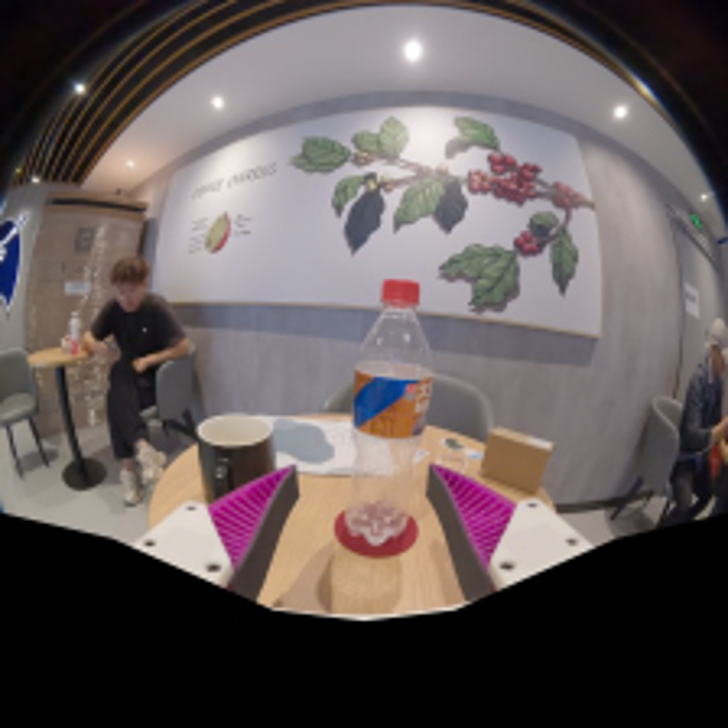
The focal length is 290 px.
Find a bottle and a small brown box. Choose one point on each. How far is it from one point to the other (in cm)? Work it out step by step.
Bottle: pixel (391, 378), depth ≈ 20.0 cm
Small brown box: pixel (518, 459), depth ≈ 36.6 cm
Gap across the image ≈ 25.2 cm
Depth gap = 36.6 - 20.0 = 16.6 cm
Distance = √(gap across the image² + depth gap²) = √(25.2² + 16.6²) = 30.2 cm
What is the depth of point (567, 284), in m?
1.054
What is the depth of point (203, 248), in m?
1.579
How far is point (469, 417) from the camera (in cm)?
103.9
